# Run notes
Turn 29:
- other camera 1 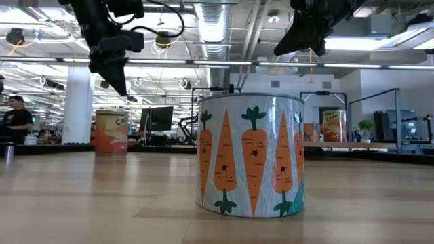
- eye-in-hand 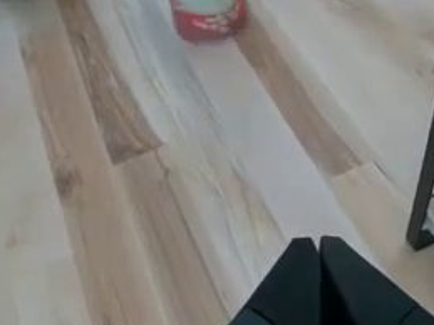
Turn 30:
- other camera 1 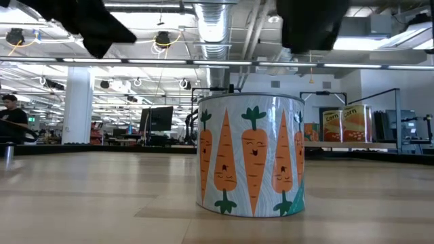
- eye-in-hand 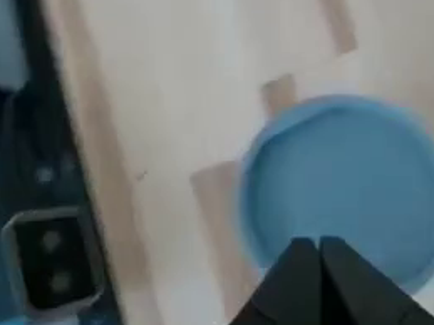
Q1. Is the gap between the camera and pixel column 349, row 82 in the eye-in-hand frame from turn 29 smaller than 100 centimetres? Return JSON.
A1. {"result": true}

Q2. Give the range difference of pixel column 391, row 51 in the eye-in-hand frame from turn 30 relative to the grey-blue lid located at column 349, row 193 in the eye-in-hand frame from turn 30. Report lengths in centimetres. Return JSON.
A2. {"result_cm": 4.3}

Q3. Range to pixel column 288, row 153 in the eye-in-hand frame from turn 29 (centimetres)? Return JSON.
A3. {"result_cm": 39.4}

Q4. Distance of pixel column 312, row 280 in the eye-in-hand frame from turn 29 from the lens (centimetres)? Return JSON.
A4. {"result_cm": 8.2}

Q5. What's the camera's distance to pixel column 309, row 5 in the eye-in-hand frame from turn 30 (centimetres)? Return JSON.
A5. {"result_cm": 20.9}

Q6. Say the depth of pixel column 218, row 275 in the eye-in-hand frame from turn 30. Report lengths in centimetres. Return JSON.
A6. {"result_cm": 23.2}

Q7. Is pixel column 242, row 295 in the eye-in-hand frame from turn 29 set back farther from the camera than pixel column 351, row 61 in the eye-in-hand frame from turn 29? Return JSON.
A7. {"result": false}

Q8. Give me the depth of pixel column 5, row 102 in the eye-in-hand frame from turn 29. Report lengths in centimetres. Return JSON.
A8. {"result_cm": 47.2}

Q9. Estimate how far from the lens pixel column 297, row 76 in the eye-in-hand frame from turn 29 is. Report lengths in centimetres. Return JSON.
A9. {"result_cm": 44.0}

